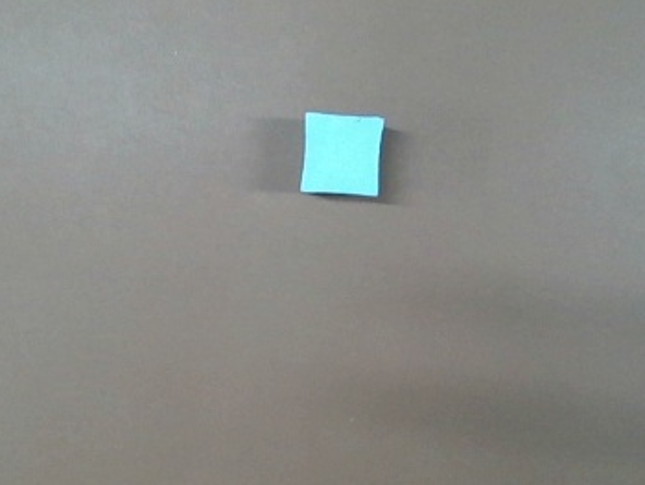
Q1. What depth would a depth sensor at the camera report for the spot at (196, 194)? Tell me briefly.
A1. 24.0 inches from the camera.

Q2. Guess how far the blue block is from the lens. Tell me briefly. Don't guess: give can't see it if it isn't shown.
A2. 21.5 inches or so.

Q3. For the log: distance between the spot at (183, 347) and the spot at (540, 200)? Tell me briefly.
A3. ~13.0 inches

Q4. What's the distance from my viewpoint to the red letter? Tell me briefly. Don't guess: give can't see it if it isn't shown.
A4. can't see it

